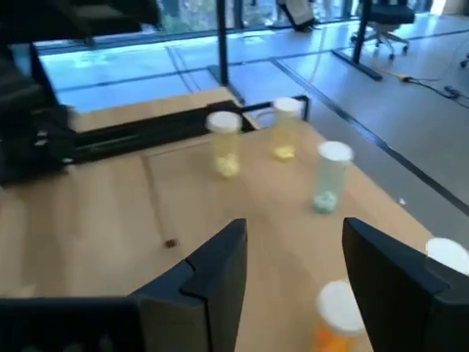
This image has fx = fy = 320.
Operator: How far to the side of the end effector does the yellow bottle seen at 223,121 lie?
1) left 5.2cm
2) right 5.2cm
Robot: 1
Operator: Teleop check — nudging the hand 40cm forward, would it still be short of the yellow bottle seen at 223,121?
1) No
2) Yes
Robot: 1
